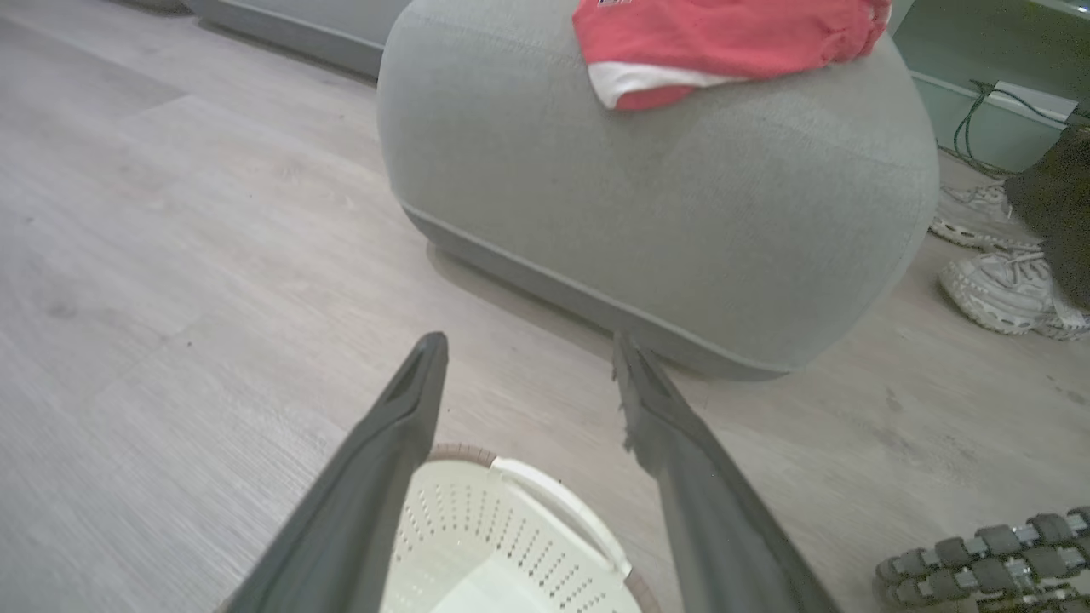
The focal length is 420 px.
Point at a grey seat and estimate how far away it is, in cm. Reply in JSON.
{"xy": [655, 212], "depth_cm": 39.6}
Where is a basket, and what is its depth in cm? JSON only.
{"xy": [511, 544], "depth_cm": 37.6}
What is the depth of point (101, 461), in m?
0.41
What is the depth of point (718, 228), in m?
0.38
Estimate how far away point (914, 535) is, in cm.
46.6
